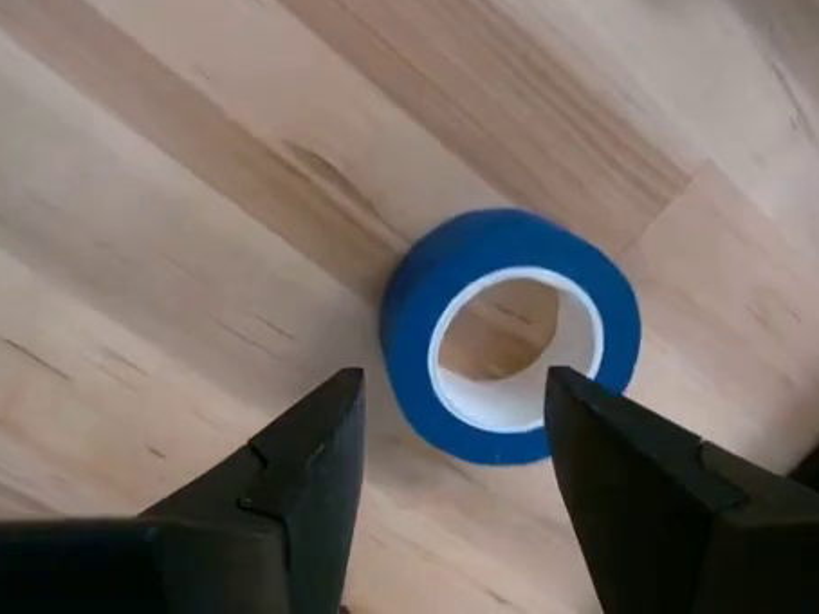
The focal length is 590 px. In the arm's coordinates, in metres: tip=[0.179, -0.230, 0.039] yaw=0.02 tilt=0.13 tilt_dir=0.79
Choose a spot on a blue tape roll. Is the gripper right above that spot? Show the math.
Blue tape roll: at (511, 333)
Going straight down, the gripper lands at: (441, 341)
Error right in the image ~ 0.024 m
Error up in the image ~ -0.007 m
Image right, in the arm's axes = (cos(yaw), sin(yaw)) = (cos(0.02), sin(0.02)) = (1.000, 0.020)
Image up, in the arm's axes = (-sin(yaw), cos(yaw)) = (-0.020, 1.000)
Move = error right * image right + error up * image up = 0.024 * (1.000, 0.020) + (-0.007) * (-0.020, 1.000) = (0.024, -0.007) m
Goal = tip + move = (0.179, -0.230) + (0.024, -0.007) = (0.203, -0.237) m
Length of the move = sqrt(0.024**2 + (-0.007)**2) = 0.025 m
Lined up (within 0.02 m)? 0.025 >= 0.02, so no
